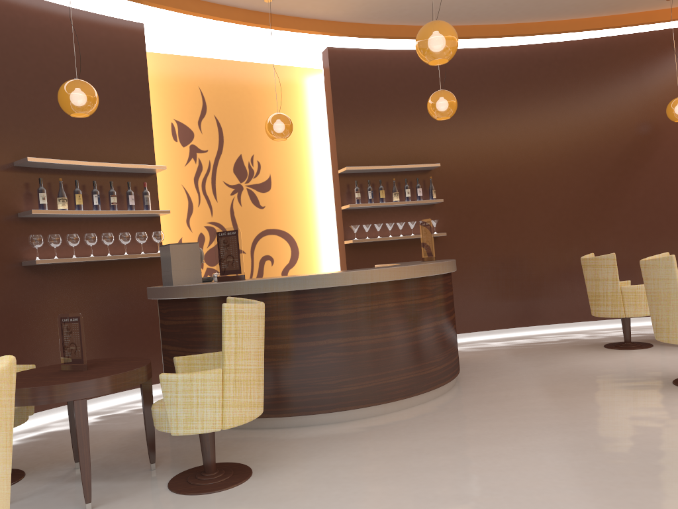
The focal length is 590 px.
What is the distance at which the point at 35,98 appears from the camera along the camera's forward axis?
17.3 ft

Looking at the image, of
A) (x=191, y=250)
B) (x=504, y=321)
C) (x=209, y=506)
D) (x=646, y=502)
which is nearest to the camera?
(x=646, y=502)

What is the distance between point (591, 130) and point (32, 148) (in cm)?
657

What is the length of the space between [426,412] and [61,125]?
414cm

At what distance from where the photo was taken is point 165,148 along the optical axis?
22.7 feet

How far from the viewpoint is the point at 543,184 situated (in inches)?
304

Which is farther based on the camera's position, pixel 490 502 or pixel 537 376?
pixel 537 376

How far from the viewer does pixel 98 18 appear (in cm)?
576

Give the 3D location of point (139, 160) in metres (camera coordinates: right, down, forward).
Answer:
(-2.03, -0.95, 5.96)

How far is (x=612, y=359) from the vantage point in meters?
5.68

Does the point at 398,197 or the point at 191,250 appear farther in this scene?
the point at 398,197

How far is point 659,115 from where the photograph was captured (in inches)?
300

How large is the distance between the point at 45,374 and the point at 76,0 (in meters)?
3.91

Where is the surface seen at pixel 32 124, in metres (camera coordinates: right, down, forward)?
(-2.73, -1.15, 5.23)

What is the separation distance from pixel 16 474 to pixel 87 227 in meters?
2.47

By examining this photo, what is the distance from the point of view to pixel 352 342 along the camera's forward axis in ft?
14.2

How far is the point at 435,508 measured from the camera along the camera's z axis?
2742 millimetres

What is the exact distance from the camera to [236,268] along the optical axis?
4543 mm

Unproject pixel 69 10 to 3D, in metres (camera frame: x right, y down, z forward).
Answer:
(-2.55, -2.31, 5.57)

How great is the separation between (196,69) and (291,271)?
2755mm

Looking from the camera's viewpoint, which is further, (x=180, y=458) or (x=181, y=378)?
(x=180, y=458)

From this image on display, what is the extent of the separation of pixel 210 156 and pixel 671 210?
593 centimetres

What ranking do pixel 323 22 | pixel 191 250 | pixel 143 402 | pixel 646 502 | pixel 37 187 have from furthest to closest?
1. pixel 323 22
2. pixel 37 187
3. pixel 191 250
4. pixel 143 402
5. pixel 646 502
